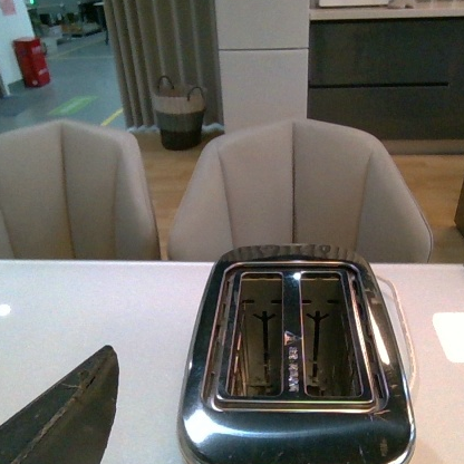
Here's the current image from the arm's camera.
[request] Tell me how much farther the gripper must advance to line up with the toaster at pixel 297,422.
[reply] 115mm
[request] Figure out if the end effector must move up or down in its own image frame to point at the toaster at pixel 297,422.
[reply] Down
